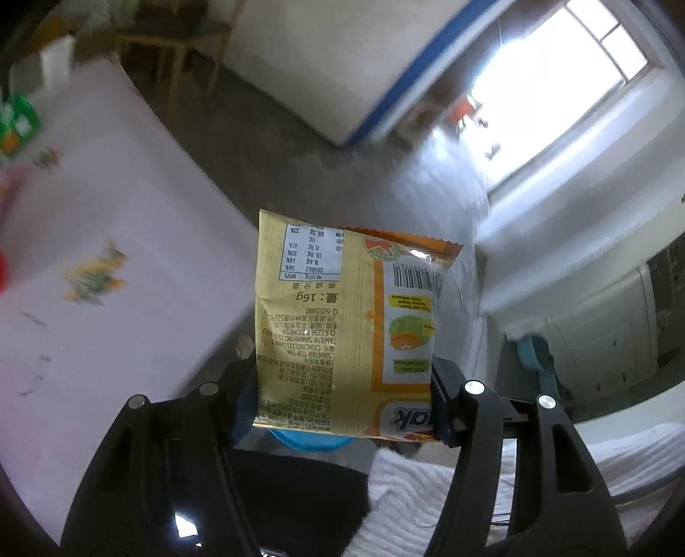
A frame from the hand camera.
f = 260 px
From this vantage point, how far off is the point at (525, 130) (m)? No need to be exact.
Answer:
It's 2.30 m away.
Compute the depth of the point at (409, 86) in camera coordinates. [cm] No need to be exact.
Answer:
The depth is 96 cm.
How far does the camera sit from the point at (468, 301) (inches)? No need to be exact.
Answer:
The depth is 46 in.
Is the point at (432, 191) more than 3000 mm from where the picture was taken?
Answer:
no
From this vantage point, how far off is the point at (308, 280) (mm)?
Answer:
96 mm from the camera.
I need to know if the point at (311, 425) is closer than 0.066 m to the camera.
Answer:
no
